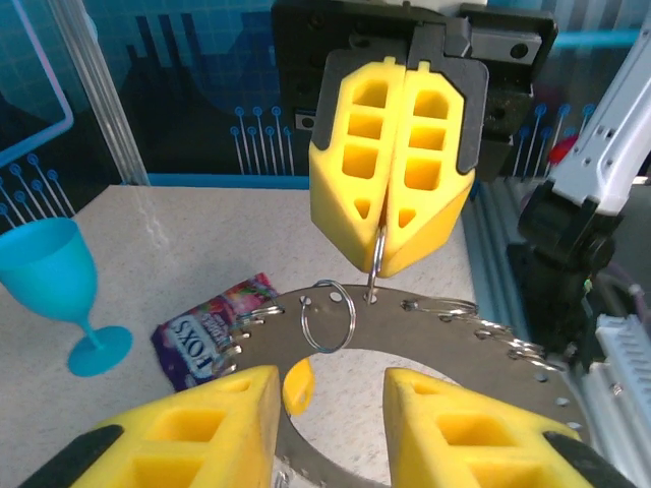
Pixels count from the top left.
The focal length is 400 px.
<question>Sweeping the purple snack packet @ (186, 341) farther from the blue goblet: fingers go on which side of the purple snack packet @ (186, 341), left or right, in the camera view?
A. right
B. left</question>
<answer>B.</answer>
<question>Which side of the blue goblet needs a block so the purple snack packet @ (186, 341) can't slide sideways into it, right or left, from the camera's view?
A. left
B. right</question>
<answer>B.</answer>
